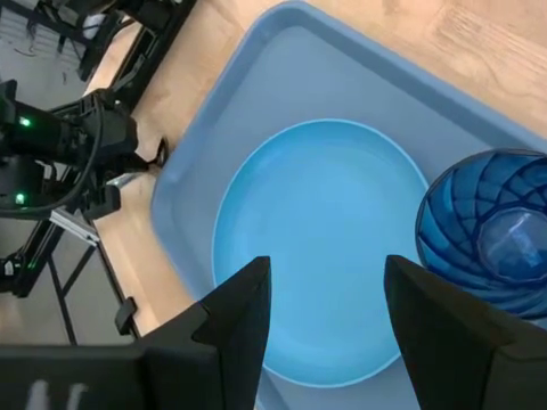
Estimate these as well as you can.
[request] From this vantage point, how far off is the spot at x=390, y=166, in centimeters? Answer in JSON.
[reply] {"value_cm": 32.6}
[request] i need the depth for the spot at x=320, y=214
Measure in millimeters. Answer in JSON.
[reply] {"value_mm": 374}
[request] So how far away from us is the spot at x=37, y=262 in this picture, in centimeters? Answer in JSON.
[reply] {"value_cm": 75.3}
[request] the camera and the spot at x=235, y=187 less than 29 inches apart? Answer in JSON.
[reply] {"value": true}
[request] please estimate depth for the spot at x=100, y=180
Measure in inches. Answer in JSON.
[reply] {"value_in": 19.5}
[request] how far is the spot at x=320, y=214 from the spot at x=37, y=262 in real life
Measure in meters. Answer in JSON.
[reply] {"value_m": 0.653}
